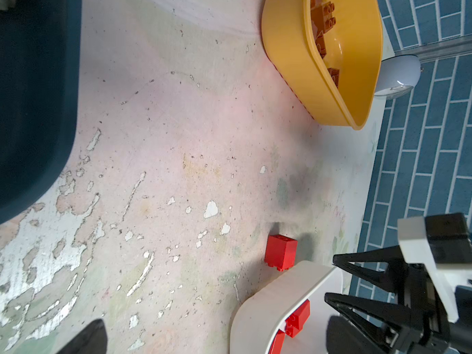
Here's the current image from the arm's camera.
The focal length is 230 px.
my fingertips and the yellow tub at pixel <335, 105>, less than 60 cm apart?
yes
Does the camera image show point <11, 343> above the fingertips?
no
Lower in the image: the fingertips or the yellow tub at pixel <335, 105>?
the fingertips
